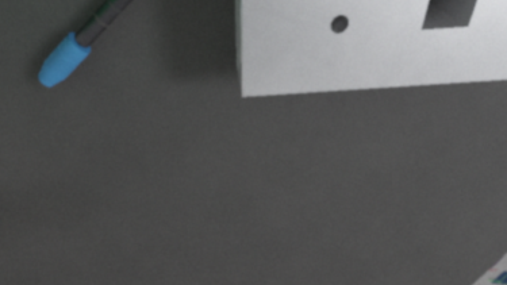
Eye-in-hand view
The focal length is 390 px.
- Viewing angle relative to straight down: 35 deg
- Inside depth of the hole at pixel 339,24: 0.8 cm
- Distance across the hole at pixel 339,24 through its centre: 0.6 cm
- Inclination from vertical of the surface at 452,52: 90 deg
